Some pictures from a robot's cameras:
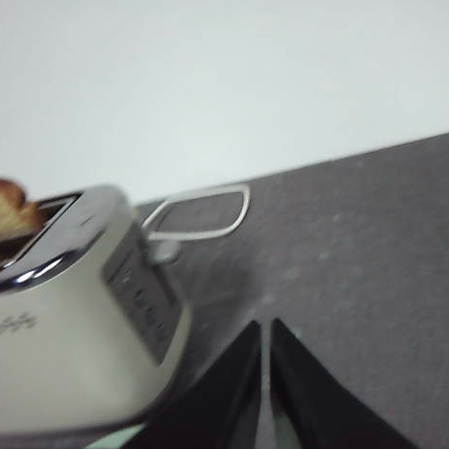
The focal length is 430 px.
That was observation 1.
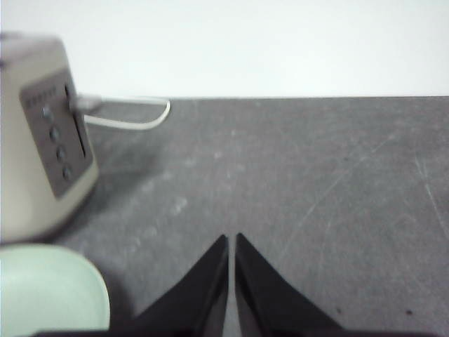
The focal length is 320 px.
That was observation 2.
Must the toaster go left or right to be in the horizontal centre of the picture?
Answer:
Right
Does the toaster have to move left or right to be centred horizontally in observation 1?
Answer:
Right
